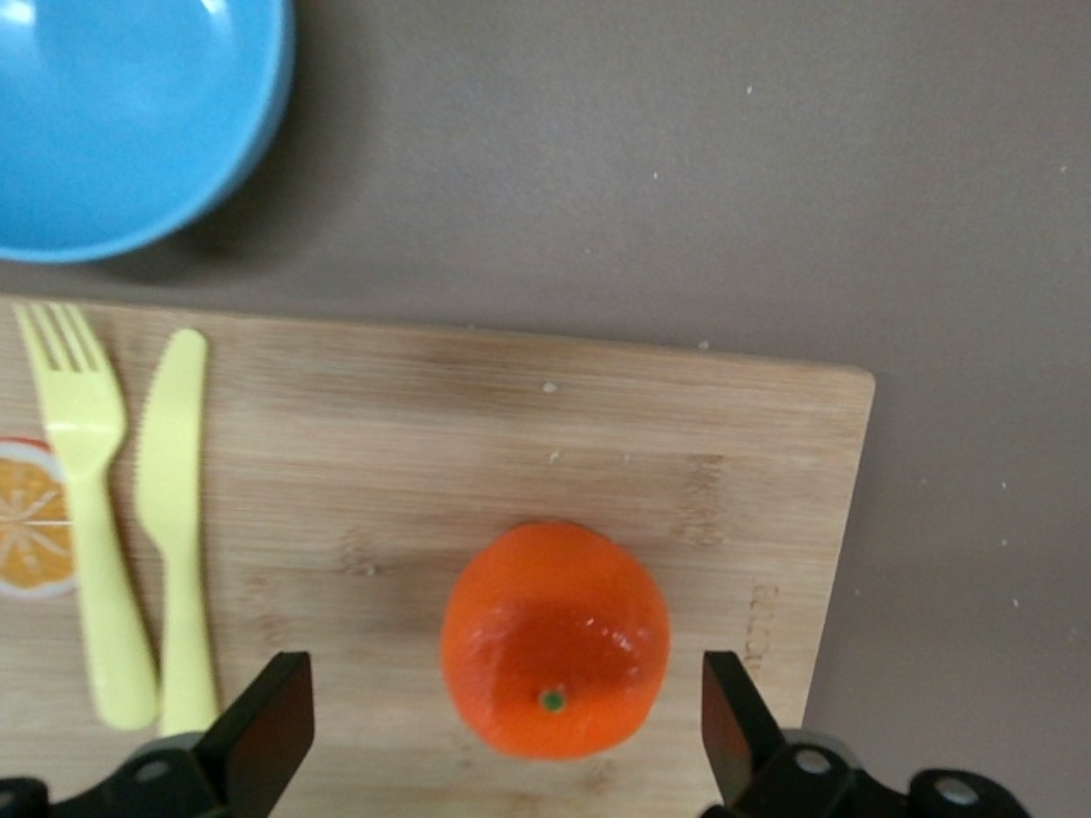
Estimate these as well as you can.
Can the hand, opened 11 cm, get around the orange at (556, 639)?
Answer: yes
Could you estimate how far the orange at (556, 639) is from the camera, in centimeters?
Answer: 19.0
